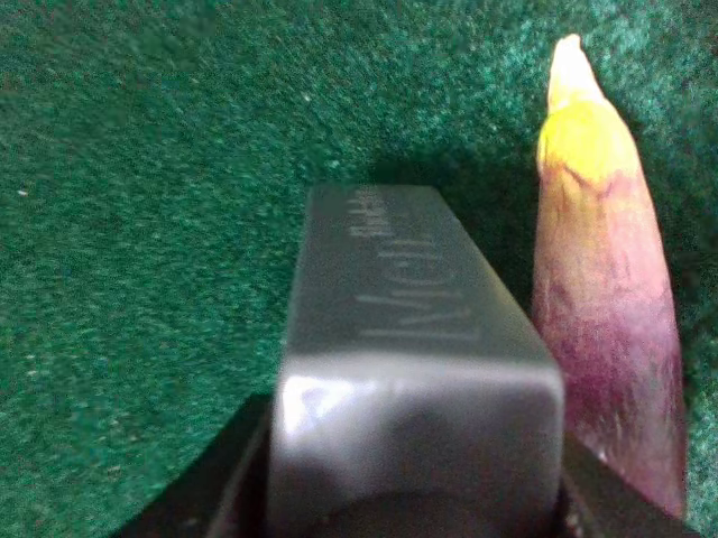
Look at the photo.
Q1. If you measured from the camera, how much farther would point <97, 309> be than point <589, 503>?
A1. 9.6cm

Q2. How far is the eggplant at <607, 324> from the bottle at <413, 336>?
A2. 8.0cm

Q3. Any idea how far point <589, 503> is from point <97, 309>?
A3. 13.8cm

Q4. From this vantage point, how far off is point <93, 102>?
A4. 17.2cm

